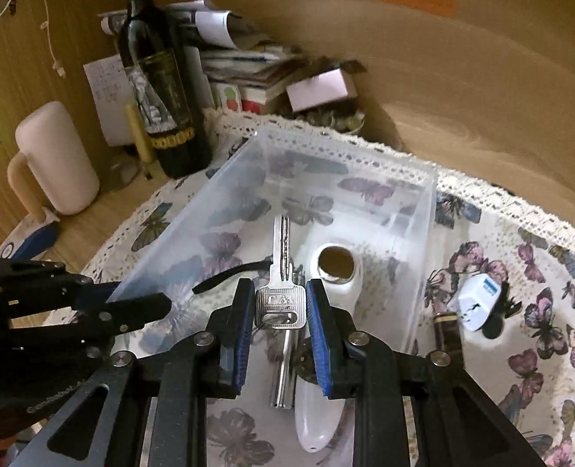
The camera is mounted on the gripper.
Given point (x=323, y=167) and point (x=97, y=127), return the one farther from the camera.
point (x=97, y=127)
Camera-to-point (x=485, y=373) range (cm)?
15.4 cm
Distance, point (x=319, y=312) to point (x=475, y=171) (cm)?
36.7 cm
